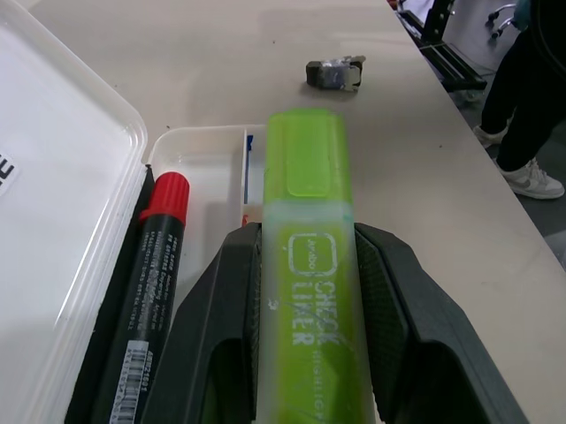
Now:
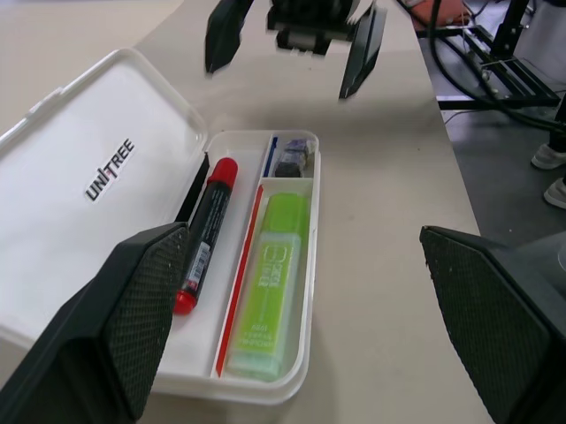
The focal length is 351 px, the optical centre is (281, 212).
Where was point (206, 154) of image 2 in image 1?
[148, 167]
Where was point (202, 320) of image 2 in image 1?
out of view
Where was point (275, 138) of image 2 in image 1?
[250, 137]
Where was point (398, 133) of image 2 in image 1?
[410, 124]
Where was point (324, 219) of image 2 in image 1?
hidden
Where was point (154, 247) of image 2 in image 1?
on the gripper
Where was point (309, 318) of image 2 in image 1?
out of view
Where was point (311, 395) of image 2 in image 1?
out of view
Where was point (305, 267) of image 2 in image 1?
hidden
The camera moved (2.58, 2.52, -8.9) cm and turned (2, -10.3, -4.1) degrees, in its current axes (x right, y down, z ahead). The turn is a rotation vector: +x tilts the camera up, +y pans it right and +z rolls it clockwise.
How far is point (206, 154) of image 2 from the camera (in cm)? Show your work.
In image 1: (148, 167)
Lens distortion: small
Corrected for the turn = (148, 167) rotated by (-2, 10.3, 4.1) degrees = (219, 175)
Disparity in y = 175 - 154 = 21 px
Pixels from centre = 175 - 212 = -37 px
Depth = (focal length * move down - pixels from centre * move ahead) / disparity = (351 * 2.52 - (-37) * (-8.9)) / 21 = (884.52 - 329.3) / 21 = 555.22 / 21 = 26.4 cm
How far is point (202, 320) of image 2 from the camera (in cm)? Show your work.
In image 1: out of view, so can't triangulate
Estimated depth ~ 18.4 cm
